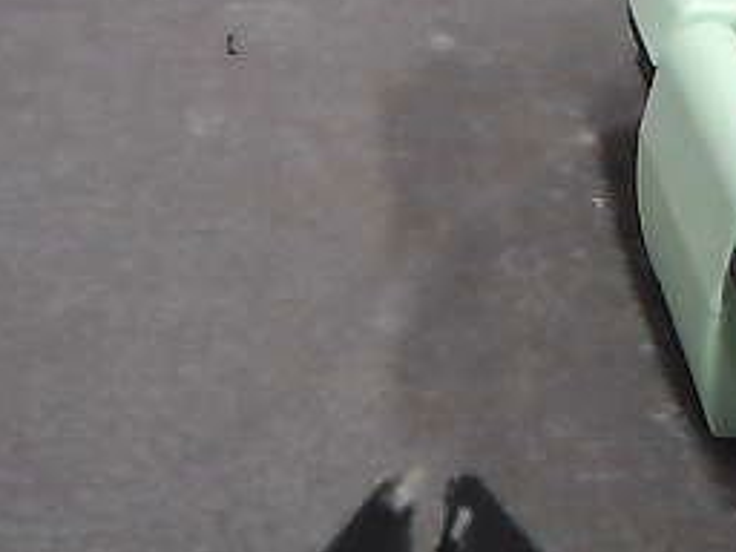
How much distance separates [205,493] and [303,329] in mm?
60

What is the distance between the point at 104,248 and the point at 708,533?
171mm

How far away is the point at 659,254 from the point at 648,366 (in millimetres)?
29

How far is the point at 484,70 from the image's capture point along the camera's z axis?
451 mm

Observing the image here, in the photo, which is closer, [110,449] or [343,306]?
[110,449]

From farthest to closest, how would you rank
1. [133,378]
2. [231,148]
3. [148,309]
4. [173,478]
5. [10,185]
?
[231,148] > [10,185] > [148,309] > [133,378] > [173,478]

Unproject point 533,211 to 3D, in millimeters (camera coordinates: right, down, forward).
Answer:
(49, -19, 381)

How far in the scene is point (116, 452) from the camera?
292 millimetres

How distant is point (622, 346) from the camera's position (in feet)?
1.089

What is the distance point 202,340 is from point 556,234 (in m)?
0.109

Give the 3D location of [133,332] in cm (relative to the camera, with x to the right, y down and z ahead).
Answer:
(-5.7, 1.4, 32.5)

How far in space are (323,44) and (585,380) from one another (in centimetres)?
18.9

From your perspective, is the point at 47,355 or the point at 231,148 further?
the point at 231,148

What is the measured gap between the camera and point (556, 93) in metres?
0.441

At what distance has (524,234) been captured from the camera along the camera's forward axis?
1.217 feet

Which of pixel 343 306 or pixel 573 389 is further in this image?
pixel 343 306

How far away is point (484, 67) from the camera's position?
453 mm

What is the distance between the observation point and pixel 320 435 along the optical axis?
300 mm

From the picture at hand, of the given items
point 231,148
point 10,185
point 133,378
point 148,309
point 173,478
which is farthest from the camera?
point 231,148

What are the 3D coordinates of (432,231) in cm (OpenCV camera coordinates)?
(1.8, -1.3, 36.9)

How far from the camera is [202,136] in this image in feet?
1.318

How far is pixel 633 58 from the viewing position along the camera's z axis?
0.465 metres

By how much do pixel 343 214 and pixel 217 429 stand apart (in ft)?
0.310
